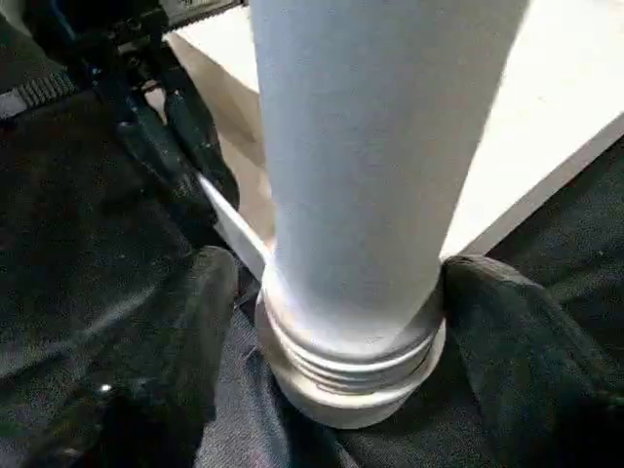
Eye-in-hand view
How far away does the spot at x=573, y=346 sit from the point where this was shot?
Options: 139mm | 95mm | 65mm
65mm
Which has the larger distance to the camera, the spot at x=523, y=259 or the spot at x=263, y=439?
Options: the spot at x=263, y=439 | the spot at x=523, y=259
the spot at x=523, y=259
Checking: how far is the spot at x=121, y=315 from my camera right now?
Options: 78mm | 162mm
162mm
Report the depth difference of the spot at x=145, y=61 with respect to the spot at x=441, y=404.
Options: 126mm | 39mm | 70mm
39mm
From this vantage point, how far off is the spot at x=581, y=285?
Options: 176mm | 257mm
176mm
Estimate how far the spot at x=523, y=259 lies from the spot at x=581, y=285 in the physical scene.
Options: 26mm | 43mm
26mm
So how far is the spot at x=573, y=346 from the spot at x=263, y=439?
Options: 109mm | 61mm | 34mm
109mm
